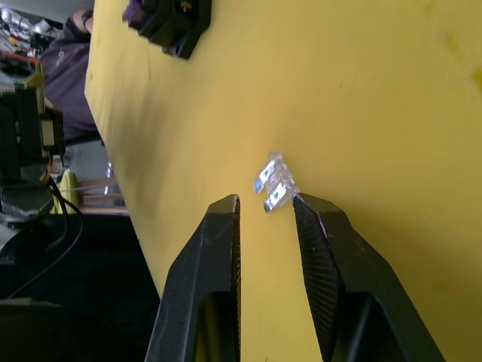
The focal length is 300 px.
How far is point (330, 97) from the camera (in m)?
0.103
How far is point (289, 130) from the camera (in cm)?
11.8
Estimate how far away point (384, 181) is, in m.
0.087
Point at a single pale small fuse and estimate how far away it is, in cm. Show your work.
Position in the image: (271, 185)
Edges: (265, 166), (284, 203)
Apparent size = sqrt((284 - 265)**2 + (203 - 166)**2) = 42 px
True size ~ 1.8 cm
Distance = focal length * true size / apparent size = 300 * 1.8 / 42 = 12.9 cm
